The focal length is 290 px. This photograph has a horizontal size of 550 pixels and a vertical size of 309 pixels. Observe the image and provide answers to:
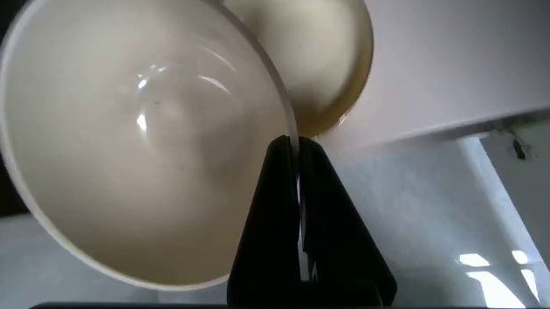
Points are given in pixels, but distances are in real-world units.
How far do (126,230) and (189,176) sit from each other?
0.050 m

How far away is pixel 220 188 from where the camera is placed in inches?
7.62

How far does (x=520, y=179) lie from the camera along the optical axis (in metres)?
0.382

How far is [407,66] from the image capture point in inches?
8.70

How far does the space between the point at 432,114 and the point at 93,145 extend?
236 millimetres

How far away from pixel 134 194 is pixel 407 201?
54.5 centimetres

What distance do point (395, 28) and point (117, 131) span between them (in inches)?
8.60

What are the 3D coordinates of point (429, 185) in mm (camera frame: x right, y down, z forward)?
(309, 62, 575)

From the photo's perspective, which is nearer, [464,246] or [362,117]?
[362,117]

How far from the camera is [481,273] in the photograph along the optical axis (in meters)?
0.548

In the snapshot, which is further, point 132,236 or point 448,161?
point 448,161

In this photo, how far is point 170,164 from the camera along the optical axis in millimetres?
198

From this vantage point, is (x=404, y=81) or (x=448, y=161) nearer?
(x=404, y=81)

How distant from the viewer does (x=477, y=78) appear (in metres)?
0.208

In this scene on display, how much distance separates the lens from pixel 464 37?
0.208 meters

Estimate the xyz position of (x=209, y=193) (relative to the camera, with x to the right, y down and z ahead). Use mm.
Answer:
(-44, 26, 196)

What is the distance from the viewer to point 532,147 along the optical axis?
32.8 centimetres

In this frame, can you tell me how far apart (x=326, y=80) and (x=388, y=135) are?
0.067 metres

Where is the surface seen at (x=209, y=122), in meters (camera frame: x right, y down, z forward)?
(-0.043, -0.021, 0.189)

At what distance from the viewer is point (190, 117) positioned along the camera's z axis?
7.54 inches
